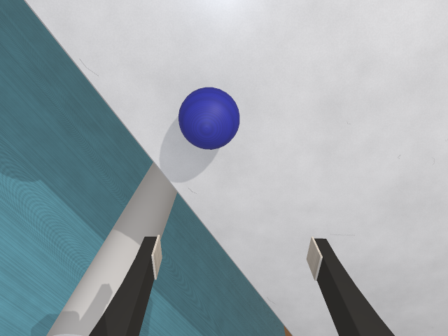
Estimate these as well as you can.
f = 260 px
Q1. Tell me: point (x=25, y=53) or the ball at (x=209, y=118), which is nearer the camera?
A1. the ball at (x=209, y=118)

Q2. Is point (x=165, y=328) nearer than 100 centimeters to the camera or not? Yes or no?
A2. yes

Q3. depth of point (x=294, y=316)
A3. roughly 29.2 centimeters

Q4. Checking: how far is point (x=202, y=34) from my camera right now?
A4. roughly 16.8 centimeters

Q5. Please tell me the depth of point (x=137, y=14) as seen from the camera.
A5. roughly 16.4 centimeters

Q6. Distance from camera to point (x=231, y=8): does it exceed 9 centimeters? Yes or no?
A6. yes

